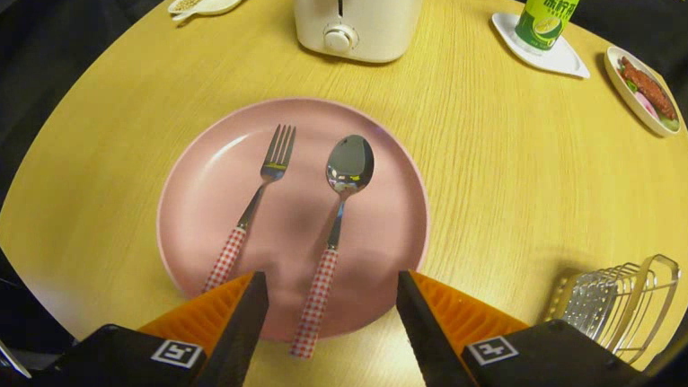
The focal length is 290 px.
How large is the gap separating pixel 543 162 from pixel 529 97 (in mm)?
97

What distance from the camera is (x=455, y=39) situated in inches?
12.34

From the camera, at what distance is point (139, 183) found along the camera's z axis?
23.7cm

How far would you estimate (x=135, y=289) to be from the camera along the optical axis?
0.203 metres

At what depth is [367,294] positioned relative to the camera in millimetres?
194

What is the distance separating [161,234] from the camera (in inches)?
7.74

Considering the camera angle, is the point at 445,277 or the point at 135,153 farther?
the point at 135,153

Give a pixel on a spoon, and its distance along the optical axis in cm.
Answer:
(337, 225), 21.3 cm

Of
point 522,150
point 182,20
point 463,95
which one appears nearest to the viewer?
point 522,150

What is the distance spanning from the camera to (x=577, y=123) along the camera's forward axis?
0.257 metres

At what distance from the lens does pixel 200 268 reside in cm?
20.2

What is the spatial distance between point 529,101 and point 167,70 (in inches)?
17.53

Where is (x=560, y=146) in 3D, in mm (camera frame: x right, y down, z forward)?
(228, -49, 245)

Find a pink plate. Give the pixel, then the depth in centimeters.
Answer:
[211, 189], 22.6 centimeters

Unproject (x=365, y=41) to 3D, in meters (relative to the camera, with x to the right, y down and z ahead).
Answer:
(0.022, -0.171, 0.255)

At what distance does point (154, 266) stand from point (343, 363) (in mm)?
180

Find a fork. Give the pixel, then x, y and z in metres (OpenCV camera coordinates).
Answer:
[253,203], at (-0.069, 0.010, 0.219)

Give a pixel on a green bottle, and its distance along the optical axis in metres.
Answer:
(551, 1), 0.204 metres

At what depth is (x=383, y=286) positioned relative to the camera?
0.194 meters

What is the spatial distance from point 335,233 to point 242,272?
7.9cm

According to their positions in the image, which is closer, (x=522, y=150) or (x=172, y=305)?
(x=172, y=305)

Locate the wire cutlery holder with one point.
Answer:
(620, 302)
